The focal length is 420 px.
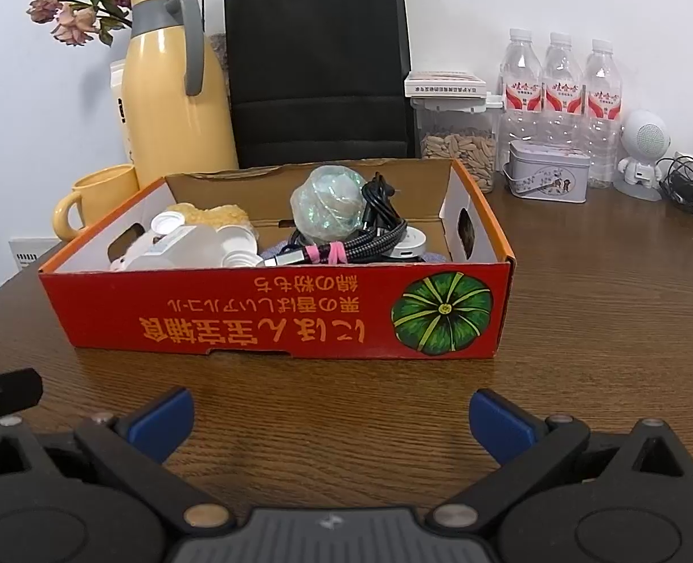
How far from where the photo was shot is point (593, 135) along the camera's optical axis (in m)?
0.509

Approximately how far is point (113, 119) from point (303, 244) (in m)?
0.711

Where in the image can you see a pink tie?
(337, 253)

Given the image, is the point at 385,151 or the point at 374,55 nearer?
the point at 374,55

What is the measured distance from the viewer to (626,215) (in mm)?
456

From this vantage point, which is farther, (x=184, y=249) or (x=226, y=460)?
(x=184, y=249)

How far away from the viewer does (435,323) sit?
0.799 feet

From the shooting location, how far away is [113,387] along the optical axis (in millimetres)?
253

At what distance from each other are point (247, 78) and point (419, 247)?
0.407 m

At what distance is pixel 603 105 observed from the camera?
1.576 feet

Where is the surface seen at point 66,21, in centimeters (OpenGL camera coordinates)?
(-38.9, 37.1, -41.6)

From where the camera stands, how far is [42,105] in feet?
2.508

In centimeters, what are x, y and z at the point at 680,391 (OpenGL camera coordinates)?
(22.0, -7.0, -20.7)

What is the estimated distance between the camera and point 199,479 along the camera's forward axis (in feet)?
0.627

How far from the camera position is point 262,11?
0.493m

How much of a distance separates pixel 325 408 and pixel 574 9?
2.086ft

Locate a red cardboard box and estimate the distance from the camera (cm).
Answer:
(275, 308), 24.7 cm

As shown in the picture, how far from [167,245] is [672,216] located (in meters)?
0.609

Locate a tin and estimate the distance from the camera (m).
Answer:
(549, 171), 0.481 m

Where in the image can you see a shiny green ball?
(327, 203)

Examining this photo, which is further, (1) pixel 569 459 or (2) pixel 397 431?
(2) pixel 397 431
